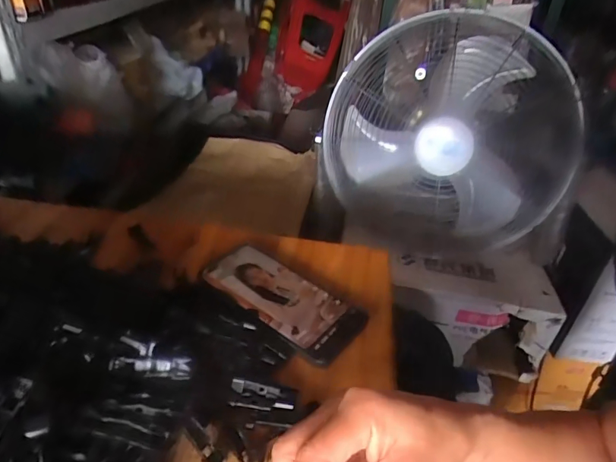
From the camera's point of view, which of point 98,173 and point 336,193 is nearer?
point 336,193

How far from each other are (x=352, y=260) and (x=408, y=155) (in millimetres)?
341

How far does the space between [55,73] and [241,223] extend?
2.074 ft

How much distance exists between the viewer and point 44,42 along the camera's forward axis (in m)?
1.12

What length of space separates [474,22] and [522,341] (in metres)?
0.59

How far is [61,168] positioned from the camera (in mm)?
1157

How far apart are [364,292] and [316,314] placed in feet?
0.20

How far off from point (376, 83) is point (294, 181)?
517 millimetres

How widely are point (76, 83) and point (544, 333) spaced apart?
128.0 cm

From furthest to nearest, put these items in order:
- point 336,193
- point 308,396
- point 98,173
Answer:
point 98,173
point 336,193
point 308,396

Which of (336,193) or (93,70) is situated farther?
(93,70)

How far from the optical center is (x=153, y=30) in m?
2.03

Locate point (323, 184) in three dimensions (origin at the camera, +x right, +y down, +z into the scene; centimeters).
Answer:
(3.1, -9.5, 92.4)

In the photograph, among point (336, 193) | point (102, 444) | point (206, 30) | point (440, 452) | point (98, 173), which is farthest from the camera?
point (206, 30)

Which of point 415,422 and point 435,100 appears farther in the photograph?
point 435,100

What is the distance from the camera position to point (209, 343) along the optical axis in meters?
0.36

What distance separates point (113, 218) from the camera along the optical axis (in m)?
0.55

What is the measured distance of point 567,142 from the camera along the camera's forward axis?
2.436ft

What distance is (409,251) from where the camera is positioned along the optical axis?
2.891ft

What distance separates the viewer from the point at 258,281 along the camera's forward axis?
456 mm

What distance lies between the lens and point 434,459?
0.23m

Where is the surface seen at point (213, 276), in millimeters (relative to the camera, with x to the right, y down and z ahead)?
(-95, 46, 452)

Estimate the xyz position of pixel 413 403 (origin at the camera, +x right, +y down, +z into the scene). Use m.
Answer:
(0.057, 0.093, 0.243)
